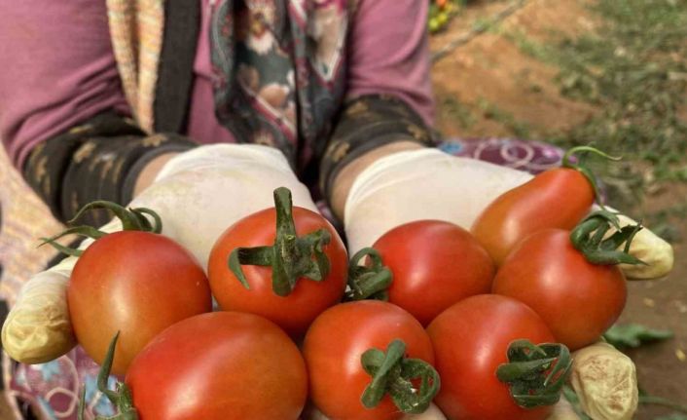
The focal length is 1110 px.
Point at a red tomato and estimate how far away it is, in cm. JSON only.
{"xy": [132, 292], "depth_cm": 39.5}
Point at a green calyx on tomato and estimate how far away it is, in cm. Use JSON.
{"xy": [95, 234], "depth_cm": 42.7}
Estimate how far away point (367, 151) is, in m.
0.64
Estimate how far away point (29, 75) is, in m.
0.62
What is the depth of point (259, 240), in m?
0.39
